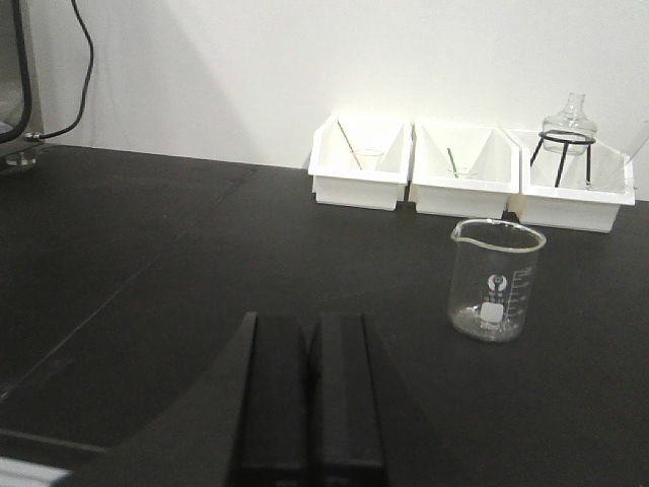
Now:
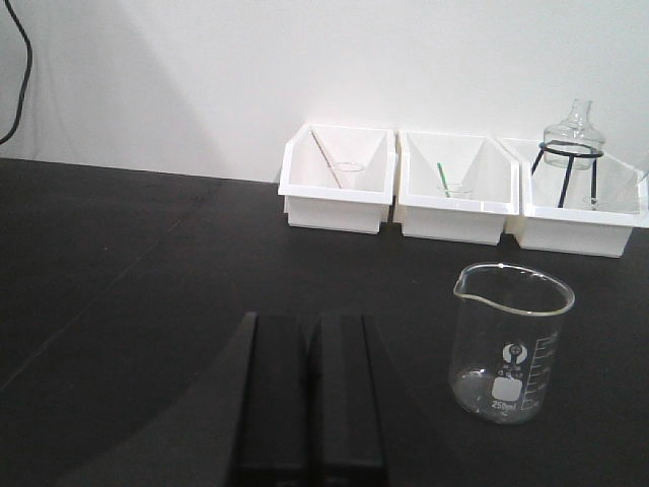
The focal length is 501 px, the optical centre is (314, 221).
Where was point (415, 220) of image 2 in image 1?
[427, 199]
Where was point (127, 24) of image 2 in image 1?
[176, 27]
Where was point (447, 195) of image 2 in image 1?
[456, 176]
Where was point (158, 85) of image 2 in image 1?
[202, 81]
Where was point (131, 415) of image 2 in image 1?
[203, 327]
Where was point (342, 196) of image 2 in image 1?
[364, 176]
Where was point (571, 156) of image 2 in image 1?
[566, 143]
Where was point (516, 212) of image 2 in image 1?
[516, 191]
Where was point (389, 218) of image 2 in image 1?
[405, 198]
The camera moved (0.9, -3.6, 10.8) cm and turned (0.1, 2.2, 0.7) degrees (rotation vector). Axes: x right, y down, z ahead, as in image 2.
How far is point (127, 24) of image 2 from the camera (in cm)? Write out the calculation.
Match in image 1: (176, 27)
Lens distortion: small
With the camera's turn undone = (176, 27) rotated by (-0.1, -2.2, -0.7) degrees = (153, 28)
Parallax in x = 153 - 127 = 26 px
Pixels from centre = 153 - 314 = -161 px
Depth = (focal length * move right - pixels from centre * move ahead) / parallax = (501 * 0.9 - (-161) * 10.8) / 26 = (450.9 - (-1738.8)) / 26 = 2189.7 / 26 = 84.2 cm
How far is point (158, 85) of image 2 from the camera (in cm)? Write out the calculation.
Match in image 1: (202, 81)
Lens distortion: small
With the camera's turn undone = (202, 81) rotated by (-0.1, -2.2, -0.7) degrees = (180, 82)
Parallax in x = 180 - 158 = 22 px
Pixels from centre = 180 - 314 = -134 px
Depth = (focal length * move right - pixels from centre * move ahead) / parallax = (501 * 0.9 - (-134) * 10.8) / 22 = (450.9 - (-1447.2)) / 22 = 1898.1 / 22 = 86.3 cm
